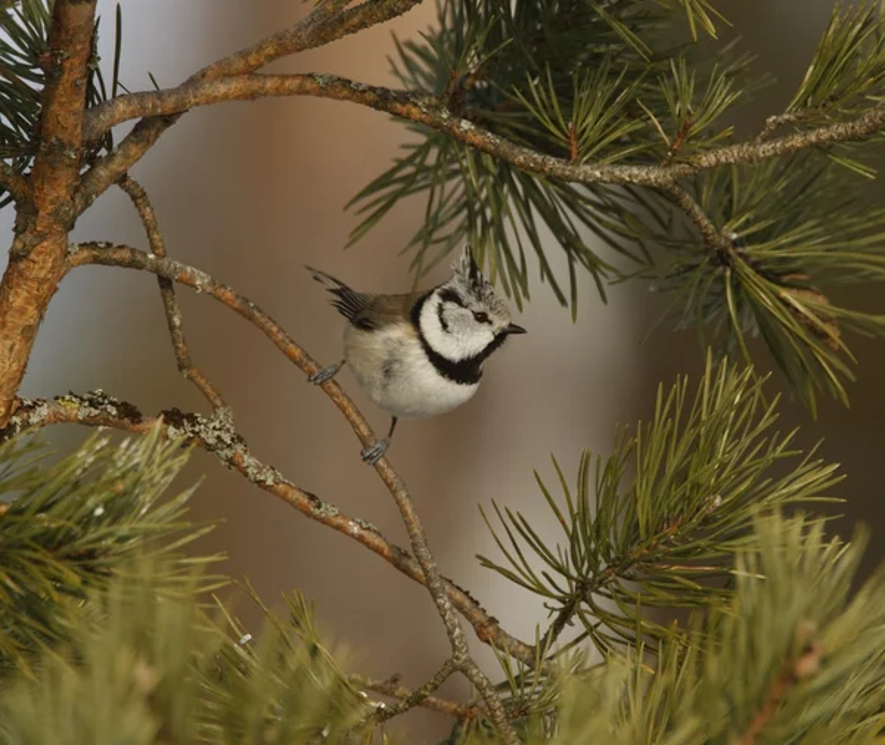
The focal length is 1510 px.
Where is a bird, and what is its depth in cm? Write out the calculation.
Location: (419, 342)
Opposite edges: (311, 382), (505, 303)
Apparent size = √((505 - 311)² + (382 - 303)²) = 209 px
True size ≈ 8.9 cm
Distance = focal length × true size / apparent size = 1510 × 8.9 / 209 = 64.3 cm
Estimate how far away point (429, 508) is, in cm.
84.9
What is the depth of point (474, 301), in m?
0.638
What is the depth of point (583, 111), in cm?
42.2
